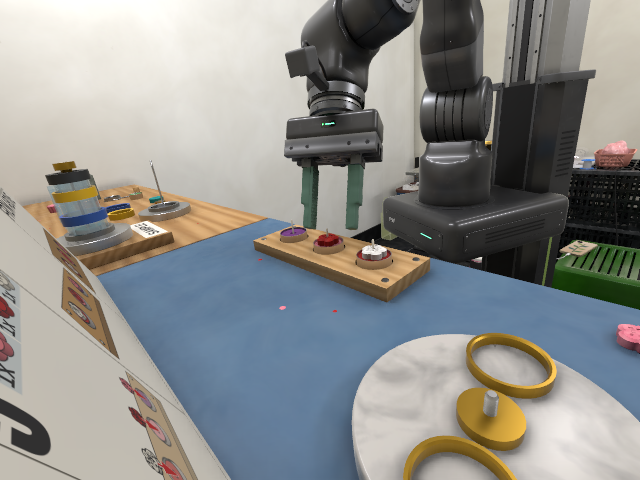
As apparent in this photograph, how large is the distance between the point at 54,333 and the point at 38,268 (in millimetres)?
87

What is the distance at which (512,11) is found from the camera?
25.30 inches

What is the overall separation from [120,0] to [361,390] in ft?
5.21

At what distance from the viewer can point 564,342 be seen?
0.22 meters

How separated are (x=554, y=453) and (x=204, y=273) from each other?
365 millimetres

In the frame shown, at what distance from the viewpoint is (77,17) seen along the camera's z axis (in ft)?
3.59

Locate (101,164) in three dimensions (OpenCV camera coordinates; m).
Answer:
(-0.855, -0.295, 1.222)

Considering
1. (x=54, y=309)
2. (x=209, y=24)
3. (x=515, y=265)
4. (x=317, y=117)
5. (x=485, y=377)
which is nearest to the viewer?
(x=54, y=309)

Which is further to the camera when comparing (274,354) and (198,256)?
(198,256)

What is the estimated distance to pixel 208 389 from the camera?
21.7 cm

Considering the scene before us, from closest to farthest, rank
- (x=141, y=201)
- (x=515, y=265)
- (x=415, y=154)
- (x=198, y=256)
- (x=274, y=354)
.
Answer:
(x=274, y=354) < (x=198, y=256) < (x=515, y=265) < (x=141, y=201) < (x=415, y=154)

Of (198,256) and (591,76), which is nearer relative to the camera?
(198,256)

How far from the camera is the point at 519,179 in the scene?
0.71m

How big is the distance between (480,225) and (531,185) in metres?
0.22

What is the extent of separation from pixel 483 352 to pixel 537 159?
0.64 m

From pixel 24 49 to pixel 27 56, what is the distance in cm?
2.0

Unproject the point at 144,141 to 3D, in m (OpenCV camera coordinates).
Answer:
(-0.735, -0.412, 1.307)

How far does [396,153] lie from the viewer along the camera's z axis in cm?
254.9

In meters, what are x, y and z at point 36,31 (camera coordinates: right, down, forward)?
(-0.938, -0.690, 1.034)

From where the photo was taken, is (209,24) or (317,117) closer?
(317,117)

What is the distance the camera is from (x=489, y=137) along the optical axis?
2.26 meters

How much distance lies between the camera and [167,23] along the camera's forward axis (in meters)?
1.28

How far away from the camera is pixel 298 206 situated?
1.95m
